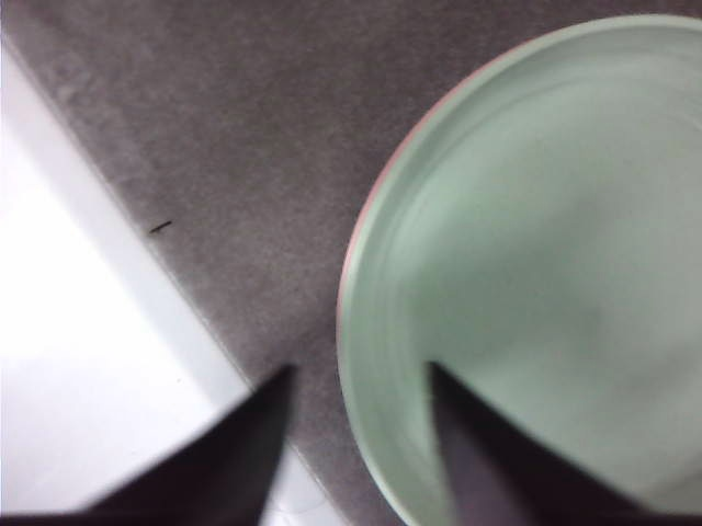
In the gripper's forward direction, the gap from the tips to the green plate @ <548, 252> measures 8.1 cm.
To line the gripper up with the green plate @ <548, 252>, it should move 7.4 cm to the right and 0.4 cm up.
